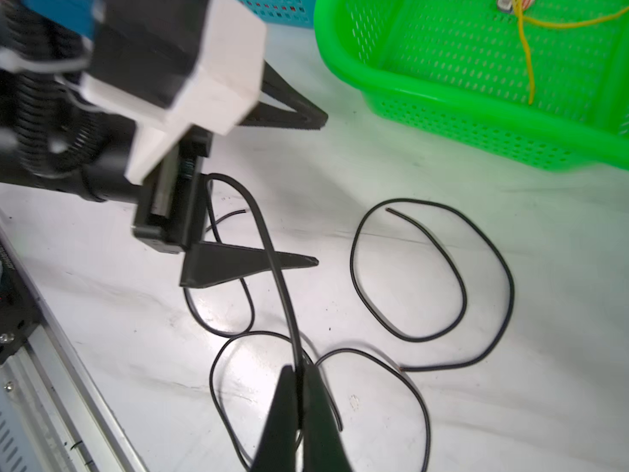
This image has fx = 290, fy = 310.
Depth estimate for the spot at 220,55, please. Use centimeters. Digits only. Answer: 8.7
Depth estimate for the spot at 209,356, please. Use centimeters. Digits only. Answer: 27.4
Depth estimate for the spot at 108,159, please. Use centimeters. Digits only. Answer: 13.8
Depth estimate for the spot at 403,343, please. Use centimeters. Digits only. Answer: 24.7
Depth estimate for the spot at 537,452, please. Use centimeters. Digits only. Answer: 22.1
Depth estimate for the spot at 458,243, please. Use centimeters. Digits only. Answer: 25.2
